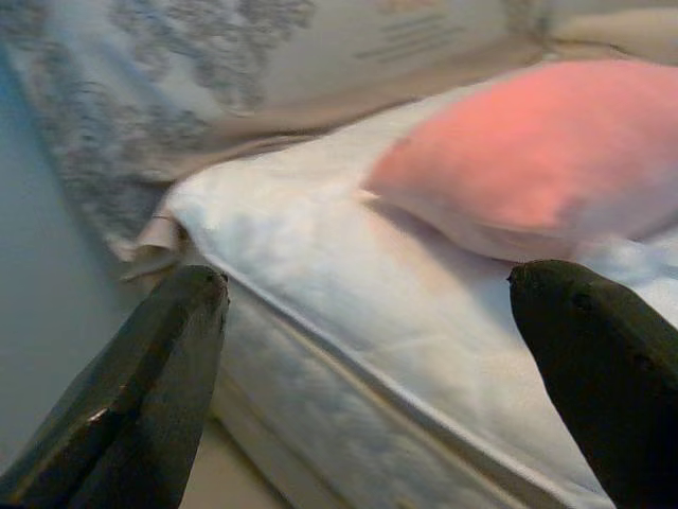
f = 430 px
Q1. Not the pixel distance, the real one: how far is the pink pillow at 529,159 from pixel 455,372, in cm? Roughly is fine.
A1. 17 cm

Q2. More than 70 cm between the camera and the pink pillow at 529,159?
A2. no

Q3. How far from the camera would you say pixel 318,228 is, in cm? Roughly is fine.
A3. 51 cm

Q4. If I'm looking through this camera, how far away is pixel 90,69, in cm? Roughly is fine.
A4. 60 cm

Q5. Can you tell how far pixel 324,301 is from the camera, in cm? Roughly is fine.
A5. 44 cm

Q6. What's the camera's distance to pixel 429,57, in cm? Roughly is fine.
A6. 103 cm

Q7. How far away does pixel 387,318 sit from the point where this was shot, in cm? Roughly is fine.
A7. 39 cm

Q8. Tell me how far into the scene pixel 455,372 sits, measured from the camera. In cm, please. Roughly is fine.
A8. 34 cm

